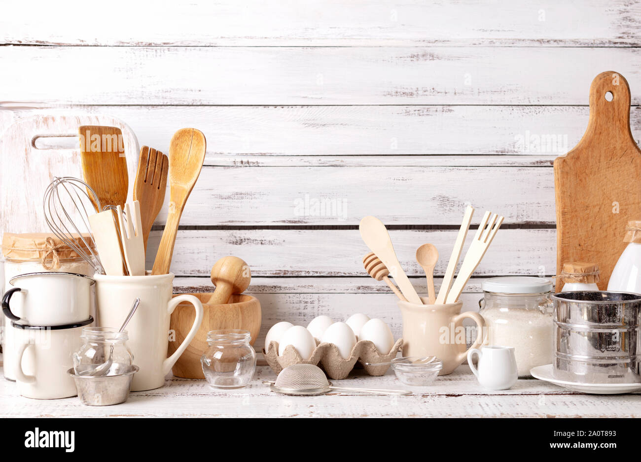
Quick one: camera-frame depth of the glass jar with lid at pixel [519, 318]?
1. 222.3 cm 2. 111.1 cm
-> 2.
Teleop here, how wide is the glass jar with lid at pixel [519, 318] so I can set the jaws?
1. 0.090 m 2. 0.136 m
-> 1.
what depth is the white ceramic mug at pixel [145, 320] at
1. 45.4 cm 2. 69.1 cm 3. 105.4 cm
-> 3.
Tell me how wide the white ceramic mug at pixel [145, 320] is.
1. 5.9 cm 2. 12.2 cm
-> 2.
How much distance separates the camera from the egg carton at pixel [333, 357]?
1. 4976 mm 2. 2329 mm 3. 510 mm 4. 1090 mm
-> 4.
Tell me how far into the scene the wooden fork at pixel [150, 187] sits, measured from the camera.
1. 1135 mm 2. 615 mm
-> 1.
